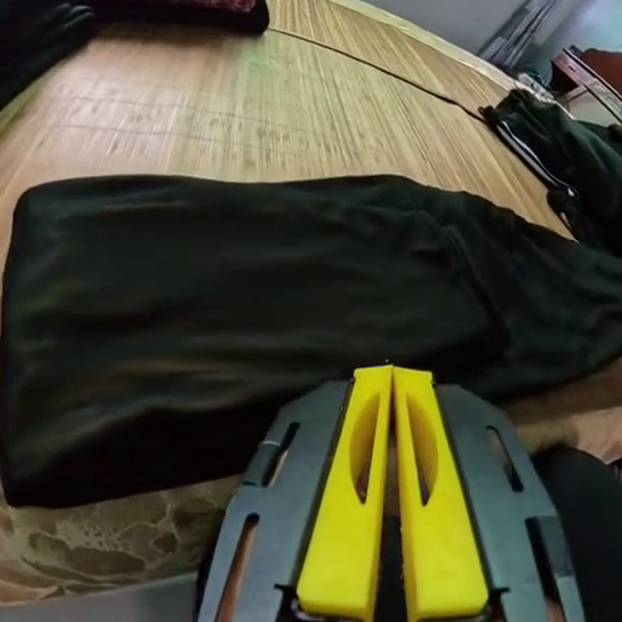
Depth check: which is nearer the camera, point (350,130) or point (398,110)? Format: JSON

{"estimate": "point (350,130)"}

Depth check: which is nearer the camera, point (528,187) or point (475,285)? Format: JSON

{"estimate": "point (475,285)"}

At what distance from the camera does point (544,129) appear in millimetres? No need to be exact. Format: JSON

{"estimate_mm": 744}

Find the distance between point (350,130) and point (544,129). I need it in millimetres. No need to be exact. Format: JSON

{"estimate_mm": 592}

Measure how far point (596,155) and point (584,171) are from each other. I need it in millimetres. No need to be exact. Format: JSON

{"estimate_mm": 53}

distance camera point (584,171)
I need it in millimetres. No need to be exact. Format: JSON

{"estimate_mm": 675}

How far away does point (596,155) sit from the point where this was shot in millimetres? No need to be exact. Format: JSON

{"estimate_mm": 660}

